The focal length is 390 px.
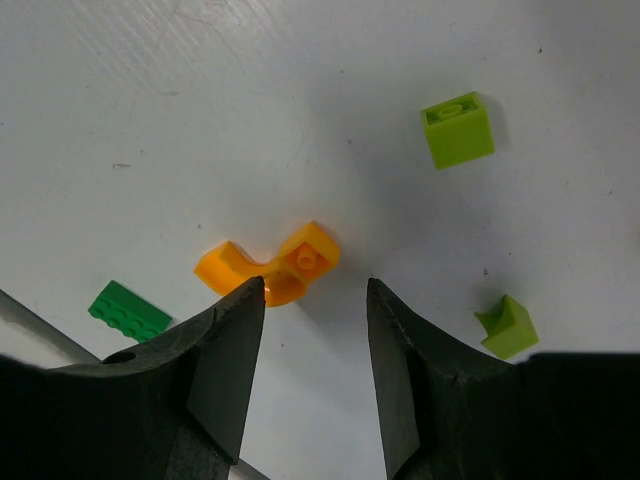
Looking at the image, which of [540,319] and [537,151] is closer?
[537,151]

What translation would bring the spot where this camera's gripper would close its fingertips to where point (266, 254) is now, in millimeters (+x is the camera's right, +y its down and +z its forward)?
(-19, -12, 4)

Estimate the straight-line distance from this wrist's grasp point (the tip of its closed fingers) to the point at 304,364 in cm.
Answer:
5.9

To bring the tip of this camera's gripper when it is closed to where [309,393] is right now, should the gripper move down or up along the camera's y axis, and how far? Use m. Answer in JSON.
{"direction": "down", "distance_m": 0.062}

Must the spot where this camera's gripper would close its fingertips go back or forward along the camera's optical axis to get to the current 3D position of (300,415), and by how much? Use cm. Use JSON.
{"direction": "forward", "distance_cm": 6.6}

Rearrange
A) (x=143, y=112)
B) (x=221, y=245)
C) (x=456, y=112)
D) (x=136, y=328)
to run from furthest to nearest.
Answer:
(x=136, y=328) > (x=221, y=245) > (x=143, y=112) > (x=456, y=112)

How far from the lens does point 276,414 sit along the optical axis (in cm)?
21.8

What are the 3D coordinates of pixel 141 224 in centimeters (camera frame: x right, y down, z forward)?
(-7.3, -0.5, 15.3)

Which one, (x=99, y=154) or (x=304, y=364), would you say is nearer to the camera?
(x=99, y=154)

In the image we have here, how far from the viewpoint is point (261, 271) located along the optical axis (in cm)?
15.3

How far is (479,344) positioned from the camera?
166 mm

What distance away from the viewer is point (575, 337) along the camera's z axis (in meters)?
0.158

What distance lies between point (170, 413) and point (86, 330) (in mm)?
165

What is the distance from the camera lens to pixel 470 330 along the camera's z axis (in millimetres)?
163

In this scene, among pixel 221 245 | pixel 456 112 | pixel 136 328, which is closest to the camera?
pixel 456 112

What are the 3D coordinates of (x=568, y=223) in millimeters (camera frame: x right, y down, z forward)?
(80, -5, 129)

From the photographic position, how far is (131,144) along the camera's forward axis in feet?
0.438

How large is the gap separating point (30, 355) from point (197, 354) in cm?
19.0

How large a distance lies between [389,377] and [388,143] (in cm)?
6.9

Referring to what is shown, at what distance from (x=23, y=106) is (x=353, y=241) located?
121 mm

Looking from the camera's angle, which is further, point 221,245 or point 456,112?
point 221,245

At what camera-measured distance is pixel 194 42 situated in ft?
0.367

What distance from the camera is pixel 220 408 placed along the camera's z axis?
91mm

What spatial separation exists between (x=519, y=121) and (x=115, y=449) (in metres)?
0.121

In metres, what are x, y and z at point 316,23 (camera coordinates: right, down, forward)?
(-0.003, -0.058, 0.105)

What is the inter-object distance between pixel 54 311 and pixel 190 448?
16.0 cm

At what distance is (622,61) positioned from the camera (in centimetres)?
10.1
